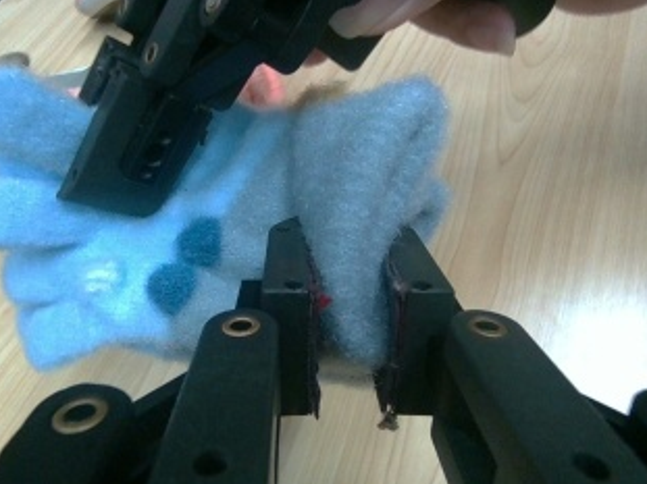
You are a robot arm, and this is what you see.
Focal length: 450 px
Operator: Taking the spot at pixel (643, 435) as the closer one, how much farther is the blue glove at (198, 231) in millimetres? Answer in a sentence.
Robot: The distance from the camera to the blue glove at (198, 231) minus the distance to the spot at pixel (643, 435) comes out to 46 mm.
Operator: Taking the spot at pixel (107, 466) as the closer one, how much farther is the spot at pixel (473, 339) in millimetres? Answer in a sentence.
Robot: The distance from the camera to the spot at pixel (473, 339) minus the distance to the spot at pixel (107, 466) comes out to 20 mm.
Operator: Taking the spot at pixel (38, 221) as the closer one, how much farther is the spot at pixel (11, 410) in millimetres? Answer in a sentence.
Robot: The distance from the camera to the spot at pixel (11, 410) minus the distance to the spot at pixel (38, 221) comes out to 98 mm.
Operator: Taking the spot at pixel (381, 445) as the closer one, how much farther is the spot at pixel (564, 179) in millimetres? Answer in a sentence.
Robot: The distance from the camera to the spot at pixel (564, 179) minus the distance to the spot at pixel (381, 445) comes out to 50 mm.
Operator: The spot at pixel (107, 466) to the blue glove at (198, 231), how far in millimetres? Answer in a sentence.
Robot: The spot at pixel (107, 466) and the blue glove at (198, 231) are 62 mm apart.
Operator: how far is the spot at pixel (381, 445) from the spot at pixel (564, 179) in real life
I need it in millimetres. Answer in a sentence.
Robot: The actual distance between the spot at pixel (564, 179) and the spot at pixel (381, 445) is close to 157 mm.
